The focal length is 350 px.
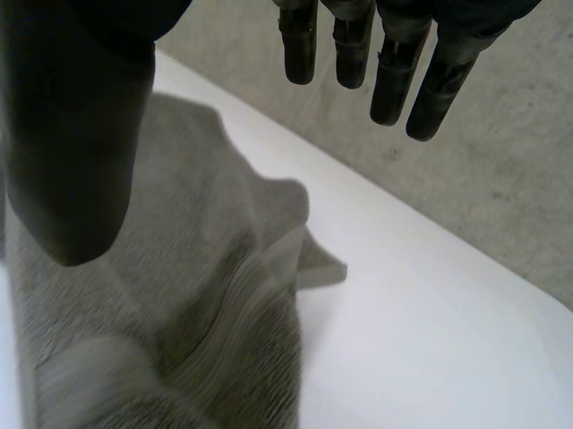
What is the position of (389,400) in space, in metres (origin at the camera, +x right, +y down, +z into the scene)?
(0.079, 0.142, 0.263)

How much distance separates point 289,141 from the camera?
714 mm

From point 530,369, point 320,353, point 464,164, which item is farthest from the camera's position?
point 464,164

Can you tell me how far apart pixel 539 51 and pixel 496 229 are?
1.025ft

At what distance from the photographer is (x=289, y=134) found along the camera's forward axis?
753 mm

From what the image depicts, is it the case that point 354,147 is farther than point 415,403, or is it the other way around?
point 354,147

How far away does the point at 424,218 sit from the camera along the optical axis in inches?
27.52

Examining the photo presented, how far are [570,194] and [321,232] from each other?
484mm

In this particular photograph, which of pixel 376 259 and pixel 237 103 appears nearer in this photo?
pixel 376 259

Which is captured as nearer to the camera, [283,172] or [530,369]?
[530,369]

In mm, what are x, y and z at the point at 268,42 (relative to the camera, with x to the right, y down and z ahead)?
(-33, -362, 751)

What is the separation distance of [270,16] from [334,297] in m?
0.64

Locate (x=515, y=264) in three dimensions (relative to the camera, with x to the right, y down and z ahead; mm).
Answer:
(446, 101, 672)

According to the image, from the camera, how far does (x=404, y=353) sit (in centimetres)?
31.6

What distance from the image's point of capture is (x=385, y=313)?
354 mm

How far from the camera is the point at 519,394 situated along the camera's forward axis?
34.2 cm

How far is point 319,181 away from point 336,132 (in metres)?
0.20

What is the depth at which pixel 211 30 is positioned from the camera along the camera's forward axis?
798 mm

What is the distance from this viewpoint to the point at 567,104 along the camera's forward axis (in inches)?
22.60

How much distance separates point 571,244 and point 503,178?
0.17 meters

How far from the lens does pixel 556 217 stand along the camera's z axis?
624 millimetres

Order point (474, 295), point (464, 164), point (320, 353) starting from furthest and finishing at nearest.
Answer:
point (464, 164), point (474, 295), point (320, 353)

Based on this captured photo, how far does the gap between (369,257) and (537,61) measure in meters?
0.46
